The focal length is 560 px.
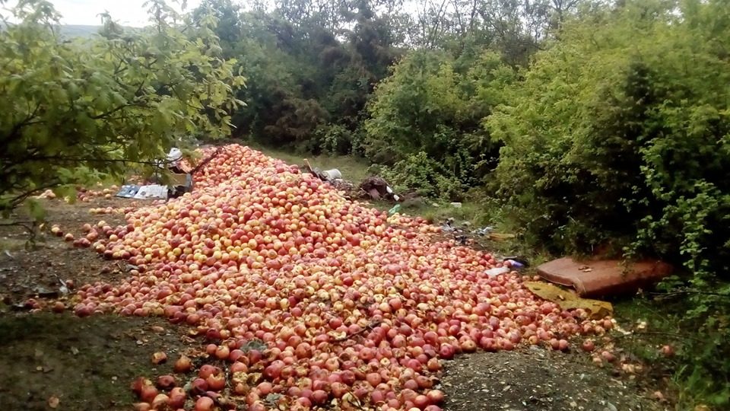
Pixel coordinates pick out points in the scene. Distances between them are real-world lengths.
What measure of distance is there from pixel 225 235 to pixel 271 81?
30.5 feet

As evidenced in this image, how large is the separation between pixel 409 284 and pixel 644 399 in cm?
170

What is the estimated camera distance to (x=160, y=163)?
10.5 ft

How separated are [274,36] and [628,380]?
43.4ft

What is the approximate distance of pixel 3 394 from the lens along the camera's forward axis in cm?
244

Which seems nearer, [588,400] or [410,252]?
[588,400]

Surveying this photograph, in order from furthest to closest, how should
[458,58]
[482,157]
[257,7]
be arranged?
[257,7], [458,58], [482,157]

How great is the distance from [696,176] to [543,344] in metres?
1.83

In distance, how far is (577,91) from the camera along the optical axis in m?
5.97

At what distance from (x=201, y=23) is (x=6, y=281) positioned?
241 cm

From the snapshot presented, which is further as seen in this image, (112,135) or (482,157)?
(482,157)

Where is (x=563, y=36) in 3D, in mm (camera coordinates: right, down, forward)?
(2537, -2167, 7219)

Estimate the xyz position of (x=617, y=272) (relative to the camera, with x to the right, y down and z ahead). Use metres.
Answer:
(2.01, 0.53, 4.49)

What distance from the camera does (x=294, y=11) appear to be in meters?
15.4

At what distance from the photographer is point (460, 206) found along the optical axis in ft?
25.2

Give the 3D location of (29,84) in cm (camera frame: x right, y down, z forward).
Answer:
(-136, -49, 228)

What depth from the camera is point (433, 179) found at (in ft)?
29.2

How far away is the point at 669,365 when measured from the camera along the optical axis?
3434 mm

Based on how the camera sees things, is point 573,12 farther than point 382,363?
Yes

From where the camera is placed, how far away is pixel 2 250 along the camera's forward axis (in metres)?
4.73

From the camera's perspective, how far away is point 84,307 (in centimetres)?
350

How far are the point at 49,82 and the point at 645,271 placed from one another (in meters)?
4.24

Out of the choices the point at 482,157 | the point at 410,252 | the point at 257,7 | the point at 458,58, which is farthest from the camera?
the point at 257,7
